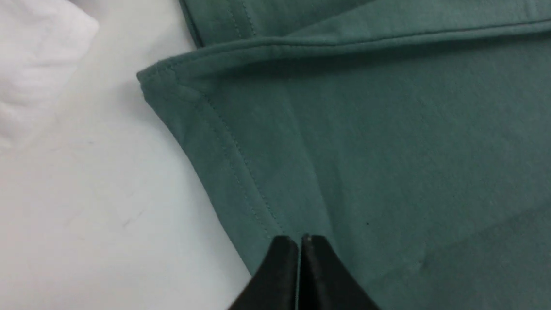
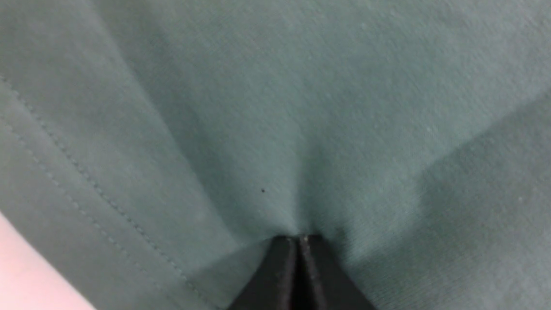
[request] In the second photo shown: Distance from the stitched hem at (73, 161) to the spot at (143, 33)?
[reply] Straight line: 0.036 metres.
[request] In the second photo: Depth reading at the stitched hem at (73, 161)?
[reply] Estimated at 0.111 metres.
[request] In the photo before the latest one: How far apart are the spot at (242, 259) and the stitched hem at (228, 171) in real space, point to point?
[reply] Close to 0.037 metres.
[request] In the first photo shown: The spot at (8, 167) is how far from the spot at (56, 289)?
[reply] About 0.059 metres apart.
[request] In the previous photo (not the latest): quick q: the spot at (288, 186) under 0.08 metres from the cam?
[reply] No.
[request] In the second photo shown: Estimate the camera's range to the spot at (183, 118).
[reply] About 0.106 metres.
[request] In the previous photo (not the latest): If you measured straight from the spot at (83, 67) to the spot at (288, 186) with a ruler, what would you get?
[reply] Roughly 0.101 metres.
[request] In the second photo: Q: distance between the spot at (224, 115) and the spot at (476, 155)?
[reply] roughly 0.059 metres
